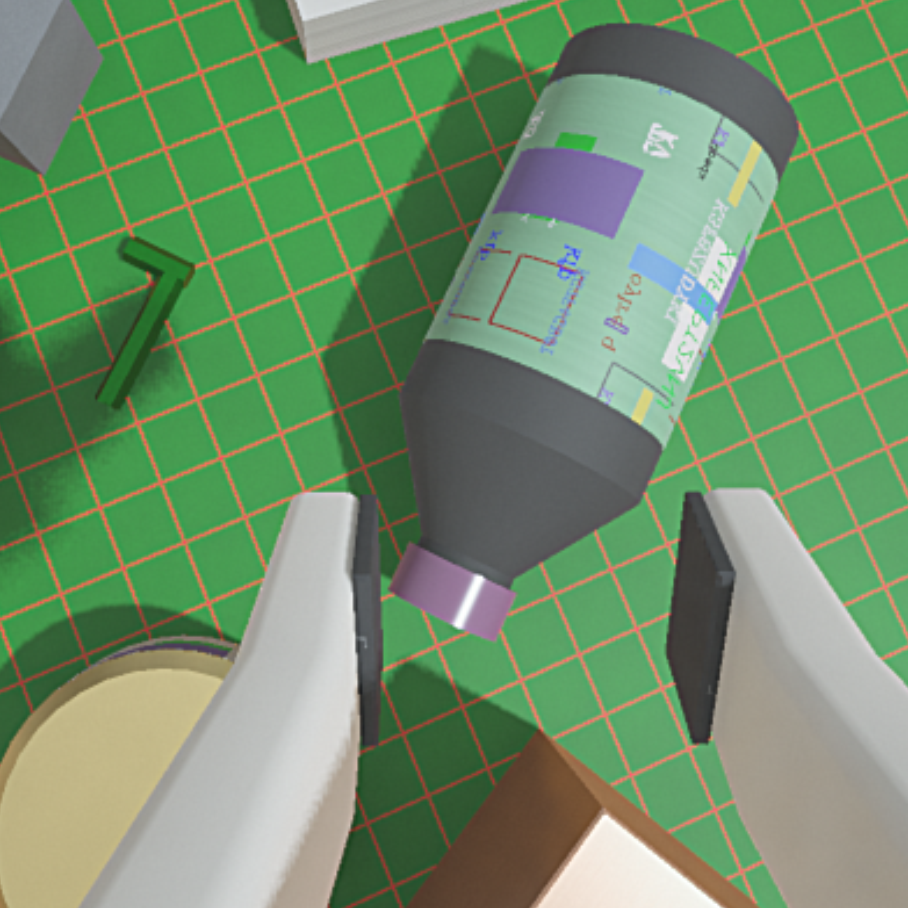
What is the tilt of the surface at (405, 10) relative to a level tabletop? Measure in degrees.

90

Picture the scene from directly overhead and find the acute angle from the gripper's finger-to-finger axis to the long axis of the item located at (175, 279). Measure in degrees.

64

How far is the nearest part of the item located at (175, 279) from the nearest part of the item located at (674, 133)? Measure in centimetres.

7.2

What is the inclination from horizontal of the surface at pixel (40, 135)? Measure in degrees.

90

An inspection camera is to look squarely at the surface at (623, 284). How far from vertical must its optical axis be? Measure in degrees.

4

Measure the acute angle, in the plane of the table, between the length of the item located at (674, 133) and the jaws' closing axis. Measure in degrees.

64

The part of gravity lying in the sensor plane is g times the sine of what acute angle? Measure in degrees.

6

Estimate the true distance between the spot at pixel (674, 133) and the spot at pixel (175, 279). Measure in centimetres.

14.2

